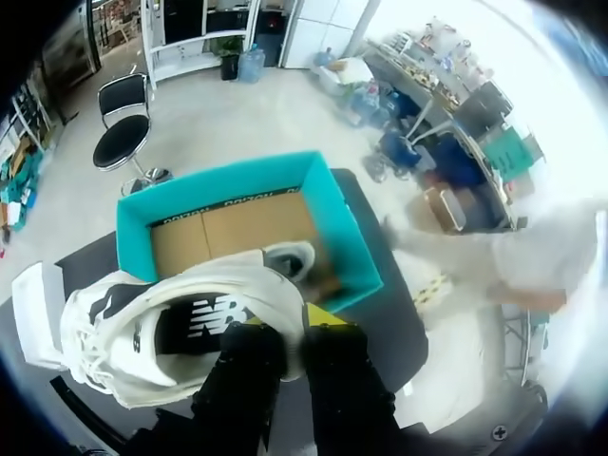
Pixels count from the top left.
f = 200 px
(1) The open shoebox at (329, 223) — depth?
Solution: Depth: 0.426 m.
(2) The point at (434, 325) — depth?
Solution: Depth: 1.316 m.
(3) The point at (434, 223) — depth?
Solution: Depth: 1.437 m.
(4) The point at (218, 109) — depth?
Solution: Depth: 1.539 m.
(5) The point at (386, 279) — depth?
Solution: Depth: 0.491 m.
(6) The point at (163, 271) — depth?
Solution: Depth: 0.365 m.
